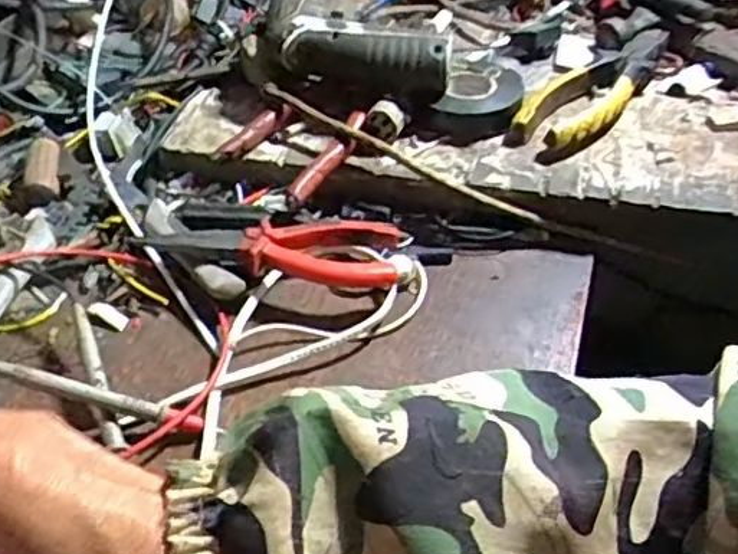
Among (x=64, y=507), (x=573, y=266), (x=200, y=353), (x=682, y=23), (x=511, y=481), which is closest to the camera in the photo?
(x=64, y=507)

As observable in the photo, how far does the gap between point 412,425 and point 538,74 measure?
0.387 m

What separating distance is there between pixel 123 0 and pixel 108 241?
0.330m

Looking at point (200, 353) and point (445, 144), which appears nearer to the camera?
point (200, 353)

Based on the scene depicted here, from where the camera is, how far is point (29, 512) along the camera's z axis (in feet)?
0.790

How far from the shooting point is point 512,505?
11.38 inches

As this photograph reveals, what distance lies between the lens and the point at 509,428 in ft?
1.008

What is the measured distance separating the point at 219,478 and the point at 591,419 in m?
0.144

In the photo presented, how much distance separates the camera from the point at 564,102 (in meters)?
0.574

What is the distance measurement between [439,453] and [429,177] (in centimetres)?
25.2

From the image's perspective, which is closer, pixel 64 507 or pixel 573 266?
pixel 64 507

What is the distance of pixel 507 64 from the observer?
607mm

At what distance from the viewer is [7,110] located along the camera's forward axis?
1.986ft

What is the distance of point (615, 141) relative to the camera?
1.750ft

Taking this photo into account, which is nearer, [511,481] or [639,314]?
[511,481]

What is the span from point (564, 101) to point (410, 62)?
0.116 meters

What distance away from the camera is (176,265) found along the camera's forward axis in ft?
1.563

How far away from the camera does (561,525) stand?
0.957 ft

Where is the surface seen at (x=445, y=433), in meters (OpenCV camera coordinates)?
(0.028, 0.057, 0.298)

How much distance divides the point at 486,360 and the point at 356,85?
226mm

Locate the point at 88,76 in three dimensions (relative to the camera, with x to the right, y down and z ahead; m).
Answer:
(-0.212, -0.151, 0.617)

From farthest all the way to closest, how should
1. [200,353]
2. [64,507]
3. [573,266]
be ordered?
1. [573,266]
2. [200,353]
3. [64,507]

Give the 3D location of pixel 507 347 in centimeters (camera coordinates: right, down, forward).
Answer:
(7.6, 3.9, 45.2)
